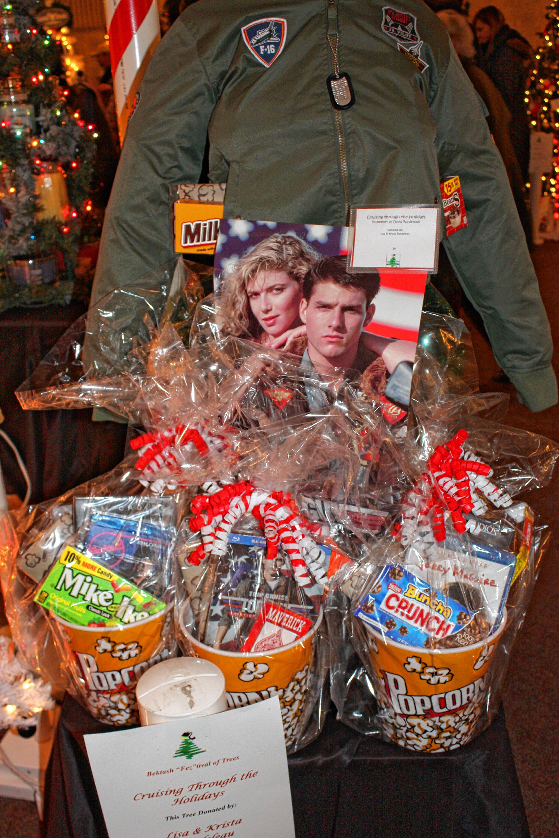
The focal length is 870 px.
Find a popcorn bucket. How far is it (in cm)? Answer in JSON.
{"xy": [266, 675], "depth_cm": 110.1}
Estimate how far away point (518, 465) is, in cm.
127.6
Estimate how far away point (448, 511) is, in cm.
117.6
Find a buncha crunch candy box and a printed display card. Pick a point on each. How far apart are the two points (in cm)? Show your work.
Buncha crunch candy box: at (410, 609), depth: about 111.6 cm
Printed display card: at (394, 238), depth: about 131.9 cm
Difference across the image: about 51.6 cm
Depth difference = 131.9 - 111.6 = 20.3 cm
Straight-line distance = sqrt(difference across the image^2 + depth difference^2) = sqrt(51.6^2 + 20.3^2) = 55.4 cm
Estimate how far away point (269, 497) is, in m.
1.163
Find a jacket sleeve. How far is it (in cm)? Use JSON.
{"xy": [154, 162], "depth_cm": 146.7}
